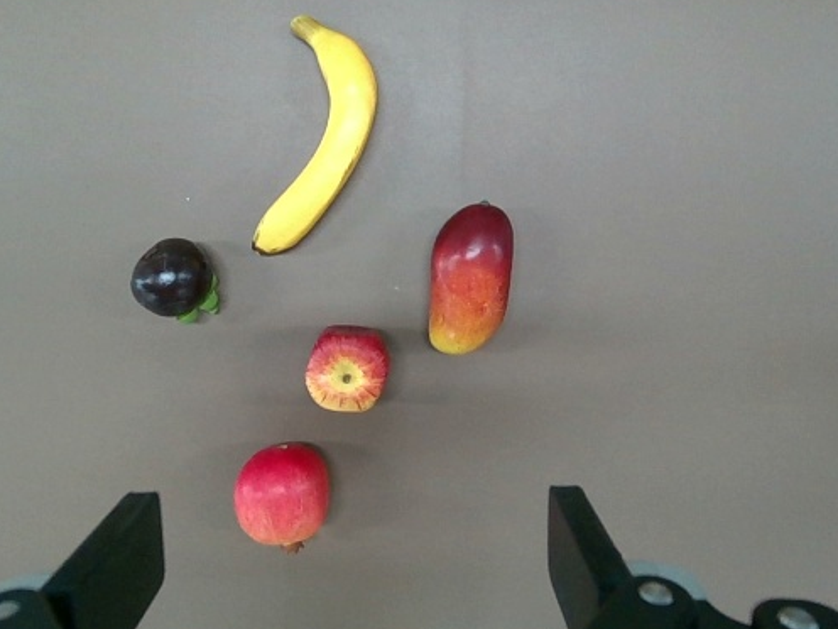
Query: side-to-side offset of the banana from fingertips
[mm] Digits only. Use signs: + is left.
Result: 59
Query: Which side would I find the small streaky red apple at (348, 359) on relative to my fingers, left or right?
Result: left
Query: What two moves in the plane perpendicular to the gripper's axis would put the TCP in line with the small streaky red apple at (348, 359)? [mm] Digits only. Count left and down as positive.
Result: [29, 45]
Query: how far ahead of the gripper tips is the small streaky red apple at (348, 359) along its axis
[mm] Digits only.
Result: 329
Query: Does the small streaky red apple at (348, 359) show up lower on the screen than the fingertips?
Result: no
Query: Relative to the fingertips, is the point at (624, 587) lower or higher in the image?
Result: lower
